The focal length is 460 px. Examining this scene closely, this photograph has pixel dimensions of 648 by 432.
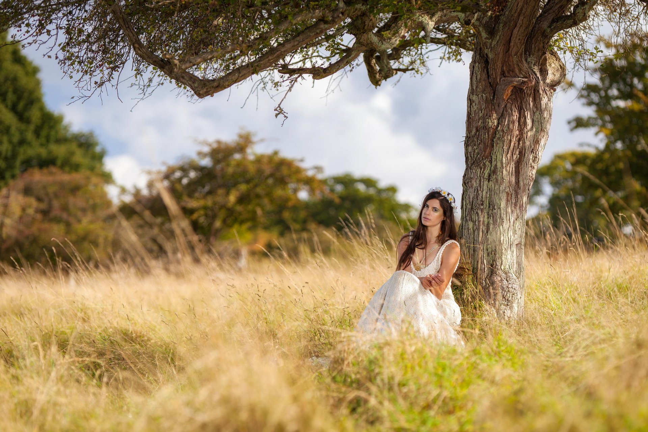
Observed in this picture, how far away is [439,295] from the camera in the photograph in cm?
382

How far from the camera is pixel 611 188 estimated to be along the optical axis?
12.1 meters

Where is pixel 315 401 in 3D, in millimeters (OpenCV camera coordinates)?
(-42, 870, 2172)

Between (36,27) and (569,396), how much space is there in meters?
4.63

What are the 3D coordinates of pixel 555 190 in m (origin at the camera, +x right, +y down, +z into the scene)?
(16.51, -1.79, 33.09)

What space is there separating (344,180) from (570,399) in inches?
1397

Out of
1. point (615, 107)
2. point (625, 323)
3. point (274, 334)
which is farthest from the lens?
point (615, 107)

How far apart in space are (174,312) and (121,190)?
402 inches

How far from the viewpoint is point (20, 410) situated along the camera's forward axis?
8.96 feet

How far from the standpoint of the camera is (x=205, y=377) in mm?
2369

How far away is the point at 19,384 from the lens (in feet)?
9.86

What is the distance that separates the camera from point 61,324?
4.60 metres

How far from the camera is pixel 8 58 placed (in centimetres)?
2245

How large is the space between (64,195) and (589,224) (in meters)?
19.1

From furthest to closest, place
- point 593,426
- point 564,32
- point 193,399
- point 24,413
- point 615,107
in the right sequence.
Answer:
point 615,107
point 564,32
point 24,413
point 193,399
point 593,426

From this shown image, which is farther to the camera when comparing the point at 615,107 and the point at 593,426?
the point at 615,107

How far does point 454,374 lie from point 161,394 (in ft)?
5.11

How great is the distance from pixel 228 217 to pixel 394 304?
12.5m

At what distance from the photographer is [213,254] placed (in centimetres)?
1166

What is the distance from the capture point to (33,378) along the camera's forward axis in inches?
120

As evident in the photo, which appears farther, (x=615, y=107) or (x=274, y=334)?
(x=615, y=107)

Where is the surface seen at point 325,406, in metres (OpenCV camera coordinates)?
(0.01, 0.96, 2.33)

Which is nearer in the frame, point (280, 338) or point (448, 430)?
point (448, 430)
